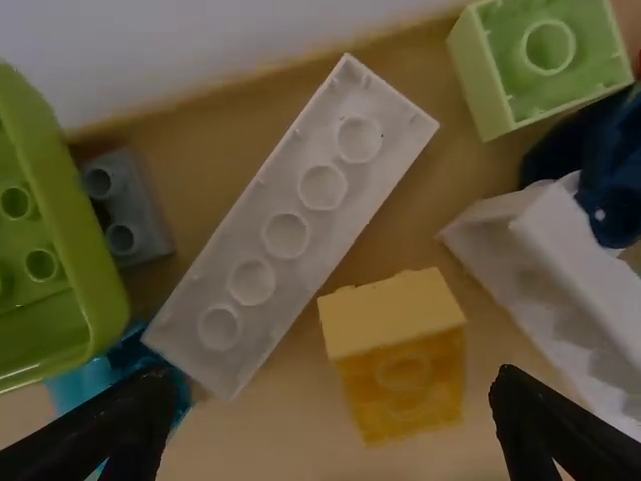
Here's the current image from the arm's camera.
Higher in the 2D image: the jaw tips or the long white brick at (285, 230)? The long white brick at (285, 230)
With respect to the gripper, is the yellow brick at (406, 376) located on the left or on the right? Right
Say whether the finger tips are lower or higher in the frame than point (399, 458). Higher
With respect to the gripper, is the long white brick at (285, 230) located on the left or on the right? Left
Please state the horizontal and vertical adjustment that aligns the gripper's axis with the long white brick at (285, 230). 1.2cm left / 2.9cm up
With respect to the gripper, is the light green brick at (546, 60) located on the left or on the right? Right
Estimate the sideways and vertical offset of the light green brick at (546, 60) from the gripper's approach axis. 5.4cm right / 7.1cm up
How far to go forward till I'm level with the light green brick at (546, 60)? 3.8cm
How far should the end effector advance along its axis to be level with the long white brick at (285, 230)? 2.8cm
